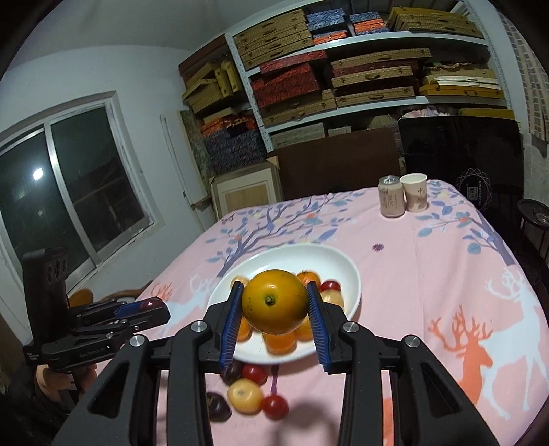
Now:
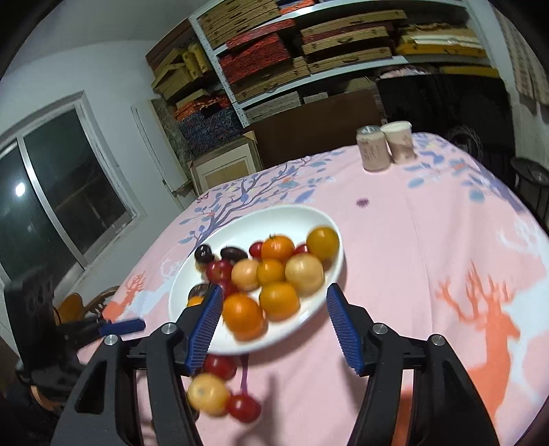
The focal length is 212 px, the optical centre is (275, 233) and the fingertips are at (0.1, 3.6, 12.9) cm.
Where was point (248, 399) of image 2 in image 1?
[280, 399]
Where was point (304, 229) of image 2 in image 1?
[328, 266]
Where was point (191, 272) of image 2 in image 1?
[224, 293]
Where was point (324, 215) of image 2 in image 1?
[345, 256]
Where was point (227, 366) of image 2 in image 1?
[261, 373]
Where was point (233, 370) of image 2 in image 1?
[265, 377]
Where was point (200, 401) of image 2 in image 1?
[239, 400]
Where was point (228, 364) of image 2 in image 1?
[261, 372]
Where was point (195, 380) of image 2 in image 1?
[235, 383]
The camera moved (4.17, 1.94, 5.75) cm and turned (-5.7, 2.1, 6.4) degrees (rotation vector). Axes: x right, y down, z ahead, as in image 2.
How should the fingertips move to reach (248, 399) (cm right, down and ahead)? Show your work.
In image 1: (280, 399)
Lens distortion: too large to triangulate
Depth by eye ≈ 13.8 cm
Right of the camera ≈ -2.3 cm
Down from the camera ≈ 14.0 cm
Offset = (right, down, depth) − fingertips = (-2.3, 14.0, 13.8) − (0.1, 3.6, 12.9) = (-2.4, 10.4, 0.9) cm
Is that point where the fingertips would close? no
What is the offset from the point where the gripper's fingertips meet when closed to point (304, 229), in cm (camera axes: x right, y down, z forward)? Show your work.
In image 1: (328, 266)
Lens distortion: too large to triangulate
Depth by eye ≈ 31.7 cm
Right of the camera = (x − centre x) × depth / focal length = (304 − 275) × 31.7 / 212 = 4.3 cm
Down from the camera = (y − centre y) × depth / focal length = (229 − 233) × 31.7 / 212 = -0.6 cm
Offset = (right, down, depth) − fingertips = (4.3, -0.6, 31.7) − (0.1, 3.6, 12.9) = (4.2, -4.2, 18.8) cm
Is that point where the fingertips would close? no
